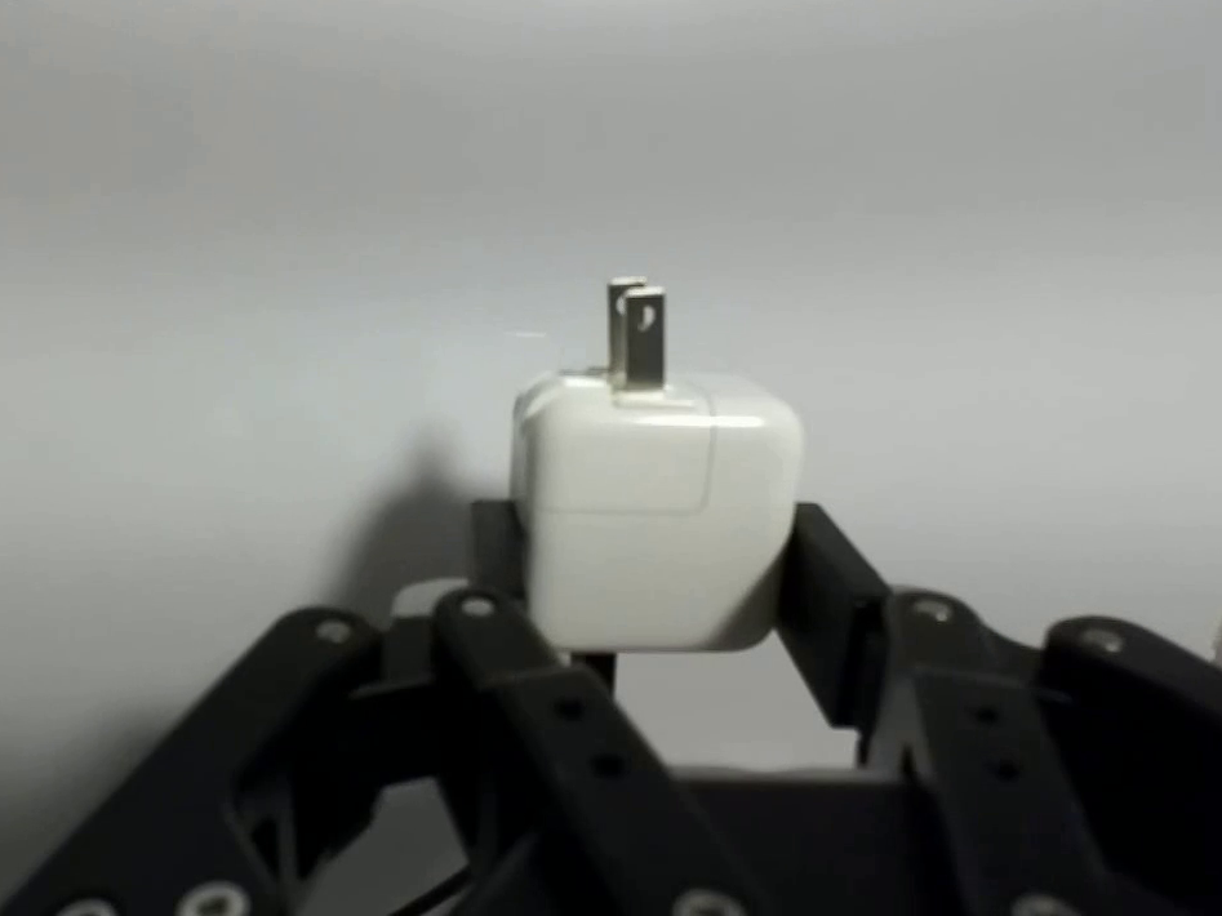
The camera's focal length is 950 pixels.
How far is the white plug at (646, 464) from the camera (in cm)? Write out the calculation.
Actual size ≈ 4.6 cm
Endpoints: (511, 464), (800, 464)
Apparent size = 800 − 511 = 289 px
Depth = focal length × actual size ÷ apparent size = 950 × 4.6 ÷ 289 = 15.1 cm
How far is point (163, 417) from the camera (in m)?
0.227
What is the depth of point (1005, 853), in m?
0.075
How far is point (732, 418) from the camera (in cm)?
14.6
